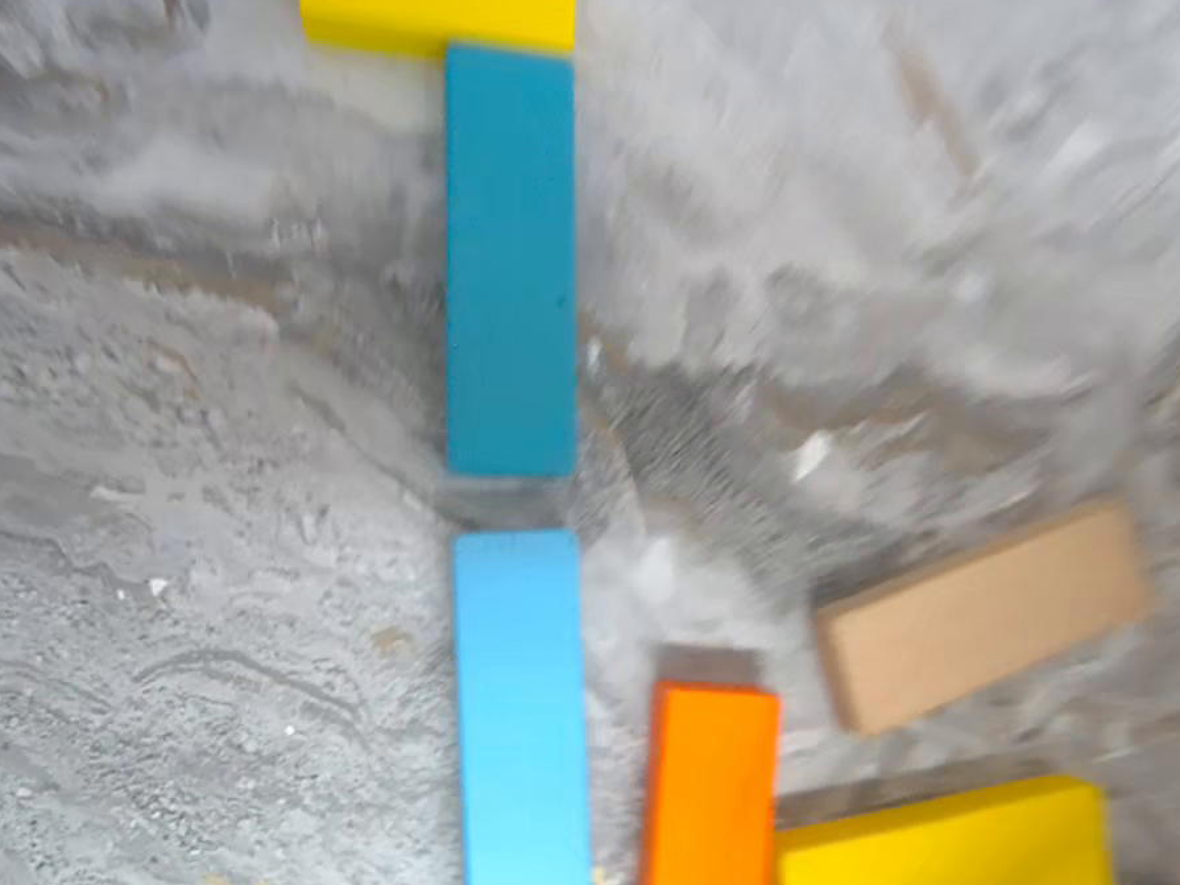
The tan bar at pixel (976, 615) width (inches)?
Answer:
1.3 in
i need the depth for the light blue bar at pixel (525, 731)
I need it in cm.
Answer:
19.7 cm
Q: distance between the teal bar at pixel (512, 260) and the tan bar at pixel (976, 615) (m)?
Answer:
0.138 m
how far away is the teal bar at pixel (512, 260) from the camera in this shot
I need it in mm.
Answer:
194 mm
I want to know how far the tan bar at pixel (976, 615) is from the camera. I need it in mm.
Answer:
222 mm
